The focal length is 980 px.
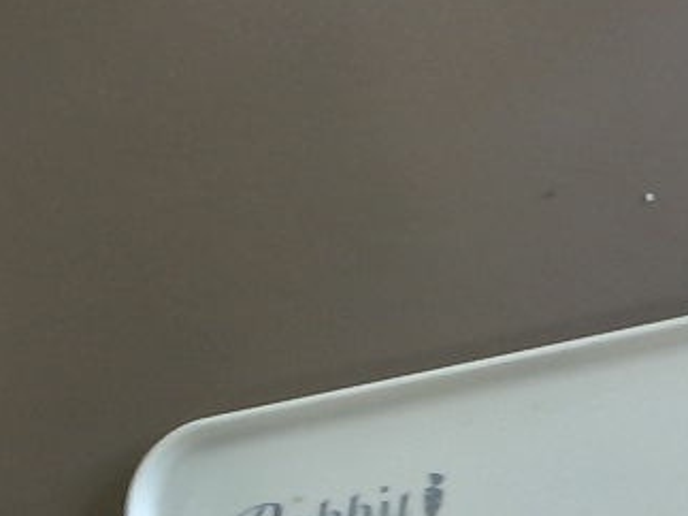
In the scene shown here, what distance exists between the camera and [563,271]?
0.396m

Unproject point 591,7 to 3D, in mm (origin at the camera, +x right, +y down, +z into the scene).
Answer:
(101, -103, 405)

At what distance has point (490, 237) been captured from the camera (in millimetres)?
398

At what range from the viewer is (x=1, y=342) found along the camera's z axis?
0.398 meters

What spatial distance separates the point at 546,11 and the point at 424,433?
17.8cm

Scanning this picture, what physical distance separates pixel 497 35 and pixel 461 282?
0.103 meters

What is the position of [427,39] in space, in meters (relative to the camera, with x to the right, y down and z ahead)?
(0.034, -0.090, 0.405)

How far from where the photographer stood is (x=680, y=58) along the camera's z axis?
403 mm

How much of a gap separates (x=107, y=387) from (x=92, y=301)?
0.035m

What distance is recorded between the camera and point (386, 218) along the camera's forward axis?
1.310 ft

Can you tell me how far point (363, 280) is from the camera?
397 mm

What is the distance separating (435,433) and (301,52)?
16.4 cm

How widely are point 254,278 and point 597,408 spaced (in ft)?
0.471

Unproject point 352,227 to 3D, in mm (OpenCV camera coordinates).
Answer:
(3, -13, 399)

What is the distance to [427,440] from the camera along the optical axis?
390mm

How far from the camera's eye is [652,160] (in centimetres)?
39.9

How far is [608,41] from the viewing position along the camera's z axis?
40.4 cm

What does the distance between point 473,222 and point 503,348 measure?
2.02 inches
